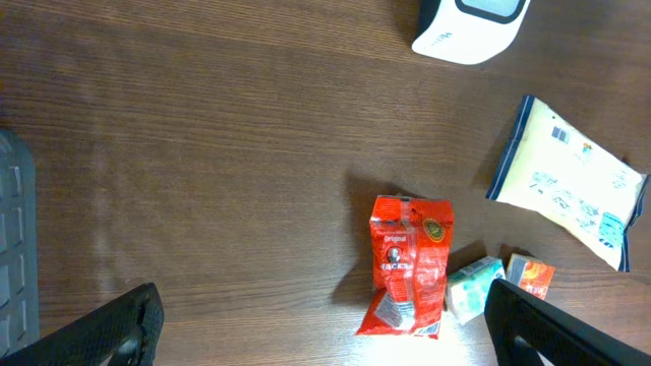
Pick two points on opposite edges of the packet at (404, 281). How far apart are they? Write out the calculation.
True size ≈ 14.2 cm
Edge pixels: (398, 333), (414, 199)
Size in pixels = √((414 − 398)² + (333 − 199)²) = 135 px
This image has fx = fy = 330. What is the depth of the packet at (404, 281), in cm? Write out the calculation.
Distance = focal length × true size / size in pixels = 330 × 14.2 / 135 = 34.7 cm
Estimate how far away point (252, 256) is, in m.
0.344
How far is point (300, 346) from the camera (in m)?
0.367
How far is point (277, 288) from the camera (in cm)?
35.4
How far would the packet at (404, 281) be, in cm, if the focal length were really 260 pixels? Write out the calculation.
Distance = focal length × true size / size in pixels = 260 × 14.2 / 135 = 27.3 cm
